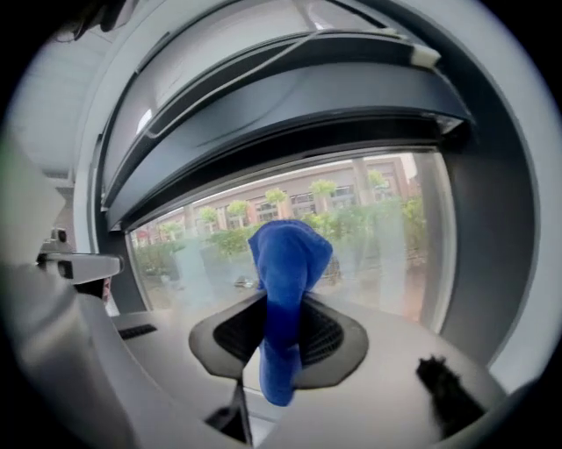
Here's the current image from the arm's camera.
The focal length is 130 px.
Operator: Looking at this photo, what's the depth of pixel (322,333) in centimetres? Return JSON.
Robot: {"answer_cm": 6.3}
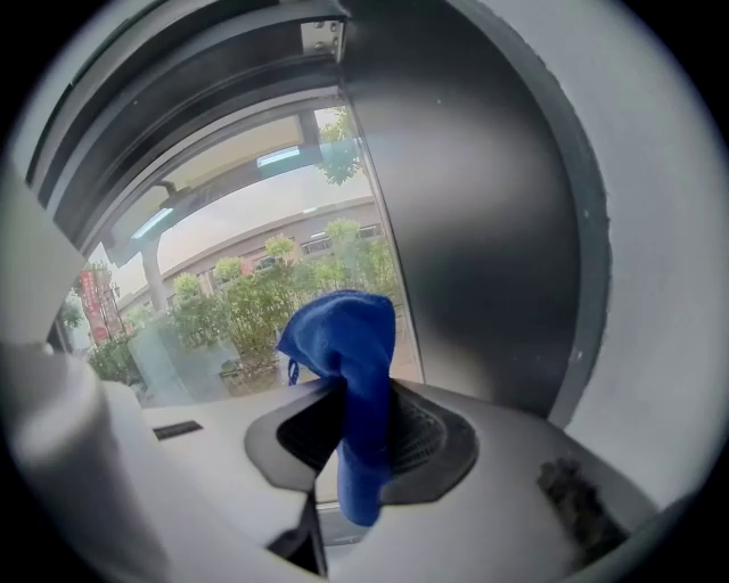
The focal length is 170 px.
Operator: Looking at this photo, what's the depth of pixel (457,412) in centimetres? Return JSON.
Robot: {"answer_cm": 5.8}
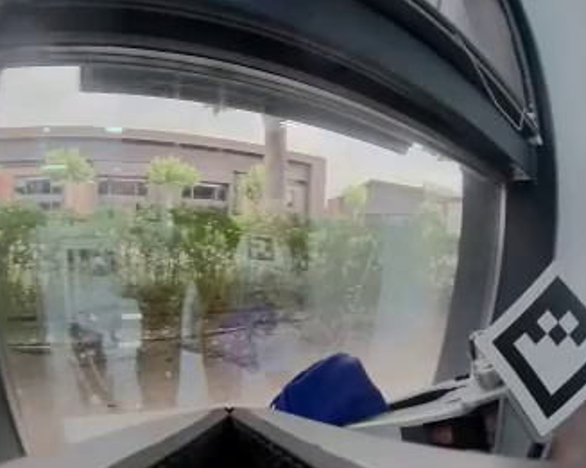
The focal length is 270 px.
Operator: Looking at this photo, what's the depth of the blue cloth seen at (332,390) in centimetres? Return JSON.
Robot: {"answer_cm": 19.0}
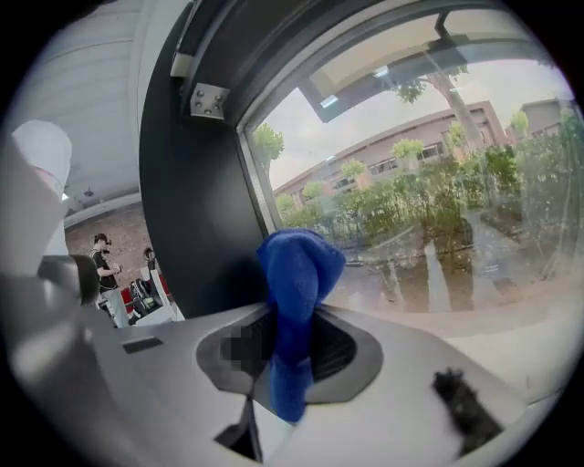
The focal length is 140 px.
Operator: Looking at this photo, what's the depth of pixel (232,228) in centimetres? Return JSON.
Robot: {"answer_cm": 14.1}
